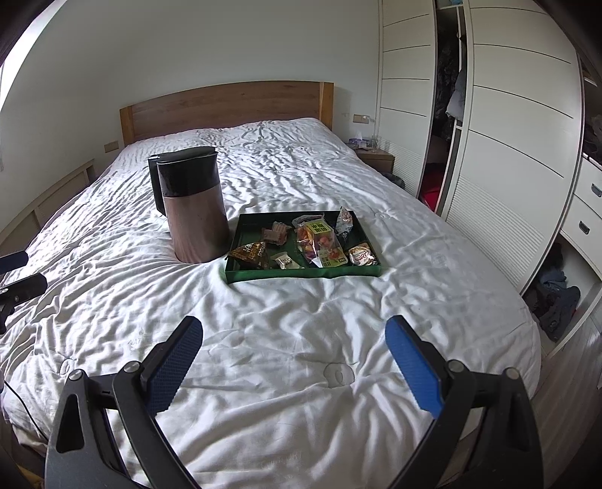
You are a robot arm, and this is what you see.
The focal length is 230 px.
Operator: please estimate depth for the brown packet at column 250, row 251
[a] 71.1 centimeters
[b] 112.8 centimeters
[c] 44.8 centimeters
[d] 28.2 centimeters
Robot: c
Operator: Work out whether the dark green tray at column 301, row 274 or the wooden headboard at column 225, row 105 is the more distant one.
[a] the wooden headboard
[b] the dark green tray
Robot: a
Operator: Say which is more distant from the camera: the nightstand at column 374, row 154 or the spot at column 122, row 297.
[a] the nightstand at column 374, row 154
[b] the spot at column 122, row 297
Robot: a
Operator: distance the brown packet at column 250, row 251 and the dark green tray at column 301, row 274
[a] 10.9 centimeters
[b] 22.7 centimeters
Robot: a
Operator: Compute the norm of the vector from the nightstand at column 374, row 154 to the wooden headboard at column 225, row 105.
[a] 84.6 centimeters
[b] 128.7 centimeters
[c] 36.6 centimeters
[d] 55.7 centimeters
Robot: b
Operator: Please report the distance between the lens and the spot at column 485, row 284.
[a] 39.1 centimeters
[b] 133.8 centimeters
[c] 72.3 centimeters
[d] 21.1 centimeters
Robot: a
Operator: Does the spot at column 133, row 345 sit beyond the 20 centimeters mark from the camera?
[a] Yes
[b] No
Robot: a
